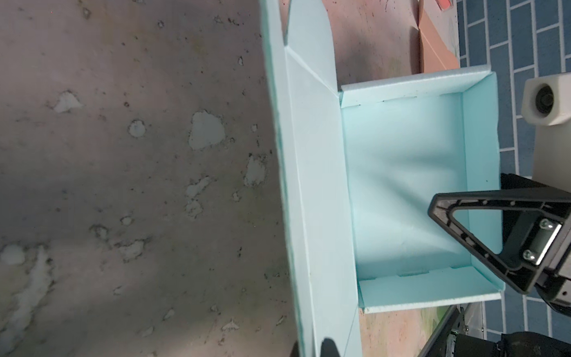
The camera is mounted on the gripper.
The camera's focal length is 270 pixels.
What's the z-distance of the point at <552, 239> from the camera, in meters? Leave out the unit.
0.154
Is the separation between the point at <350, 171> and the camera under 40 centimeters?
Yes
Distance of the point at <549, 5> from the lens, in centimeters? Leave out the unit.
53.3
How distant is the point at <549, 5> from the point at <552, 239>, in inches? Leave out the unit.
25.5
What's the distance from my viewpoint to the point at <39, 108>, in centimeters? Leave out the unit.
10.7
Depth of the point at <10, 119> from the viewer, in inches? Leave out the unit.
4.0
